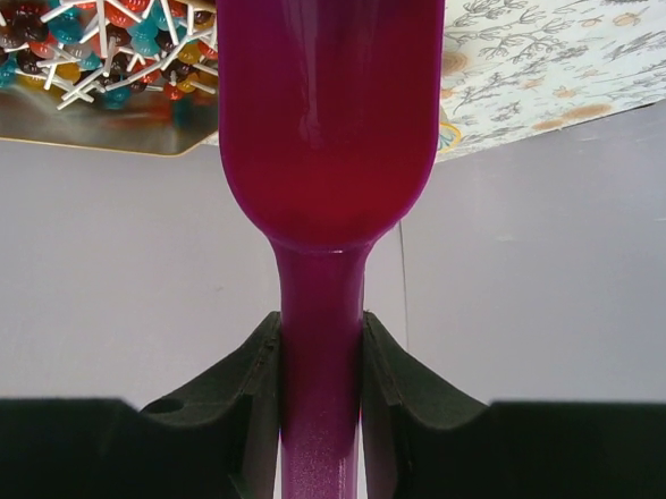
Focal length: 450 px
### From the camera, how far is pixel (254,145)?
(A) 5cm
(B) 20cm
(C) 42cm
(D) 10cm
(D)

### closest to cam between pixel (574,286) and pixel (200,136)?
(A) pixel (574,286)
(B) pixel (200,136)
(B)

### How far does pixel (606,90) lie from the point of view of this shot?
(A) 24cm
(B) 36cm
(B)

### how far away is pixel (51,100) from pixel (606,90)
(A) 10cm
(B) 83cm
(C) 20cm
(D) 41cm
(D)

### Need depth of pixel (220,237) from the camera.
(A) 52cm
(B) 15cm
(C) 27cm
(D) 97cm
(A)

### Estimate depth: pixel (51,100).
(A) 27cm
(B) 12cm
(A)

